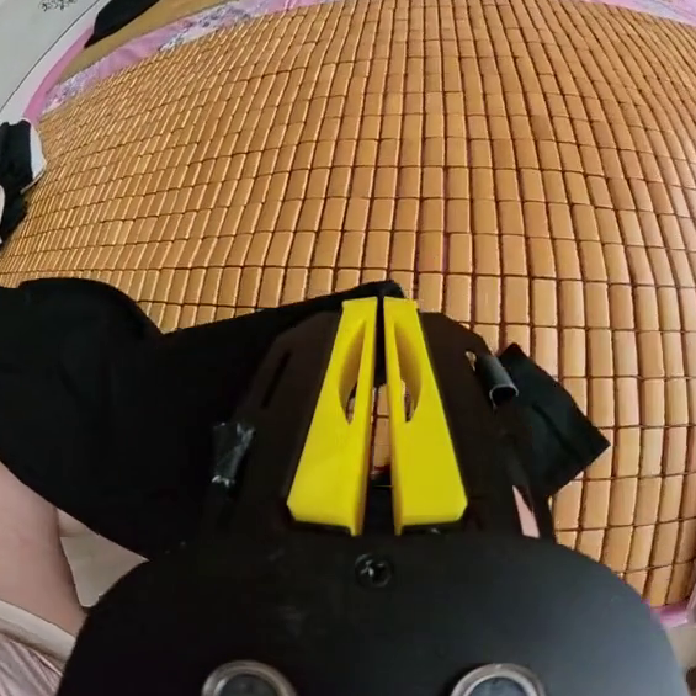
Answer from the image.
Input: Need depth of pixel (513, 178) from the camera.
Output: 29.1cm.
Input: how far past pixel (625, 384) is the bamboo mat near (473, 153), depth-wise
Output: 7.8cm.
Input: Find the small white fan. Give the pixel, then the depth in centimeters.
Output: The camera can't see the small white fan from here.
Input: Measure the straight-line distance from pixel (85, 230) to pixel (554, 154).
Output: 68.0cm.
